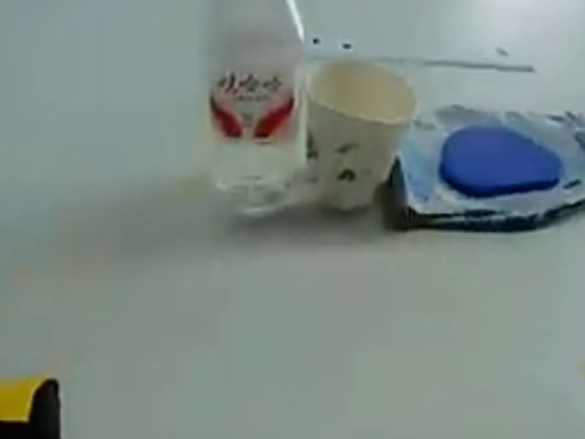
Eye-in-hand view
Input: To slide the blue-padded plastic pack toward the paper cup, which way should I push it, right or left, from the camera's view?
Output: left
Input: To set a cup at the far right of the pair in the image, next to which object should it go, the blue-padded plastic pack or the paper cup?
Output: the blue-padded plastic pack
